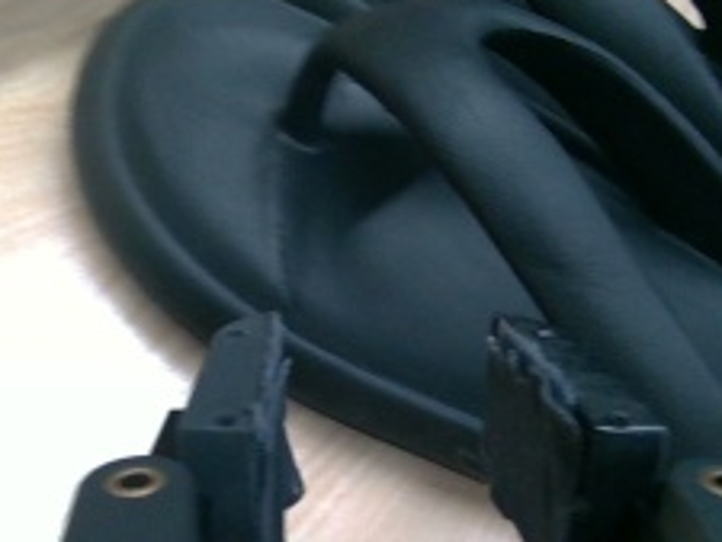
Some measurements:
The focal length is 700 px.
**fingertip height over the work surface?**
Approx. 0.062 meters

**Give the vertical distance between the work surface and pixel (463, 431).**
Approx. 0.016 meters

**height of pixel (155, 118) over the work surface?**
Approx. 0.017 meters

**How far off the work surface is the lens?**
Approx. 0.157 meters

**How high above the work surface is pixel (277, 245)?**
Approx. 0.017 meters

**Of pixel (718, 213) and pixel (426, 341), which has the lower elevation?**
Pixel (426, 341)

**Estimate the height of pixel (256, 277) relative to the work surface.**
Approx. 0.016 meters

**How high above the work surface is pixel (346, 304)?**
Approx. 0.016 meters

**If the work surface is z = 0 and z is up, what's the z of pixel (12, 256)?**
Approx. 0.000 meters

